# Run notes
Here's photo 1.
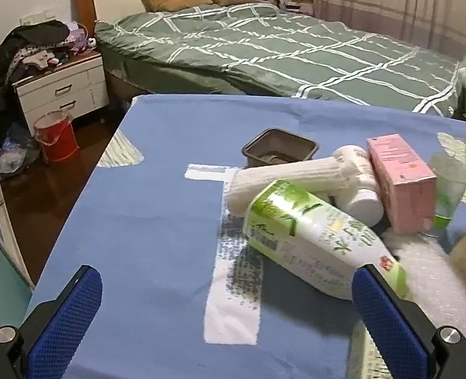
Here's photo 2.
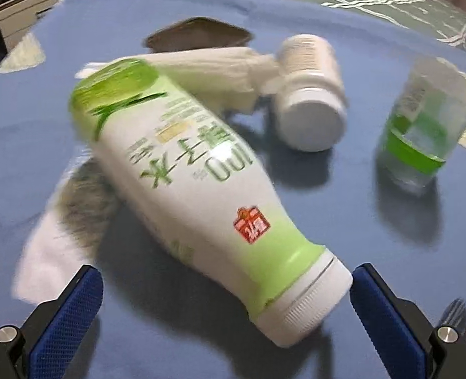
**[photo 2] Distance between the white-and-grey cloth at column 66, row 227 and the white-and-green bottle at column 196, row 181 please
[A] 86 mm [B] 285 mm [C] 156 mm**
A

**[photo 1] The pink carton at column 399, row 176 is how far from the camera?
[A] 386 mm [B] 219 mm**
B

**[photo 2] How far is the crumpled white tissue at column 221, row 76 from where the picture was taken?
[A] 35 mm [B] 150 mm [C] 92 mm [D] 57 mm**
B

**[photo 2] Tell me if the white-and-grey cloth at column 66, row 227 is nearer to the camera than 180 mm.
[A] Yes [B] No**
A

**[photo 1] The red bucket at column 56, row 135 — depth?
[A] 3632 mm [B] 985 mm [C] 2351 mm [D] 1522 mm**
D

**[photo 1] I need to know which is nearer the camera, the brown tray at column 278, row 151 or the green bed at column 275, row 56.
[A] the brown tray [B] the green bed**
A

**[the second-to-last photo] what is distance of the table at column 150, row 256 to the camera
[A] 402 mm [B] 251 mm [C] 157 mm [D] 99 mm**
B

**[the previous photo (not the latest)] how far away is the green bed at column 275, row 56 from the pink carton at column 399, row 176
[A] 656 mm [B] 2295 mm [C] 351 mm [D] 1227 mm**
D

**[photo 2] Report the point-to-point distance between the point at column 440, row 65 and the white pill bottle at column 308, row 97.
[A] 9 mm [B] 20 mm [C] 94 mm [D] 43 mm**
C

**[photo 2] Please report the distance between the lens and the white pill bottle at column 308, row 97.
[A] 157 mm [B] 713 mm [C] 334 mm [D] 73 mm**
A

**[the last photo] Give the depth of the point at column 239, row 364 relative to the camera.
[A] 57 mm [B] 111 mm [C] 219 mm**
B

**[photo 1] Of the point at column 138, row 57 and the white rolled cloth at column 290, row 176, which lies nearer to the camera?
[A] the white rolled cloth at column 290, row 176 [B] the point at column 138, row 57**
A

